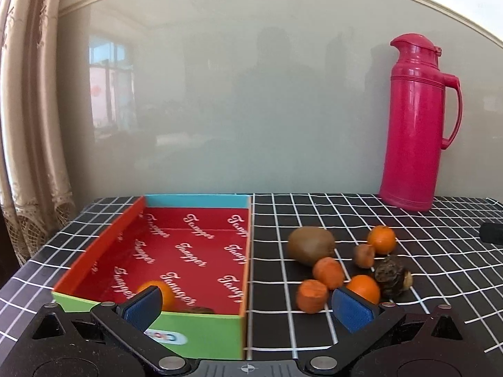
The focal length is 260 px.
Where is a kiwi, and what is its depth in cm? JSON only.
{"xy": [310, 244], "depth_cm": 29.4}
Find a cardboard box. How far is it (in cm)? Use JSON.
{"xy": [191, 242], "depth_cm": 36.0}
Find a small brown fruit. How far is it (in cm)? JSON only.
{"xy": [364, 253], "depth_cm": 29.2}
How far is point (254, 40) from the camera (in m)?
0.441
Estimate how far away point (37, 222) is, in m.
0.466
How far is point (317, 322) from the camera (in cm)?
23.0
